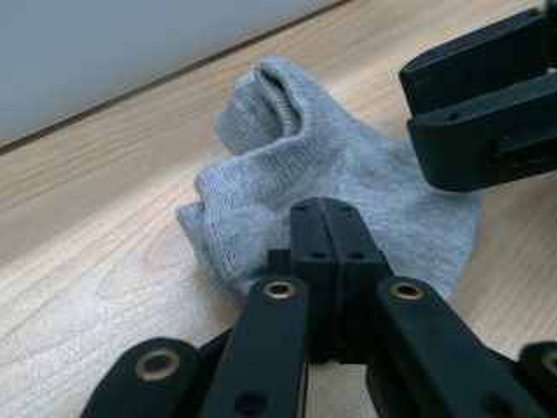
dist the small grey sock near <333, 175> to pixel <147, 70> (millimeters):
93
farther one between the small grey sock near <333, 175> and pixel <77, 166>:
pixel <77, 166>
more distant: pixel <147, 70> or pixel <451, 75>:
pixel <147, 70>
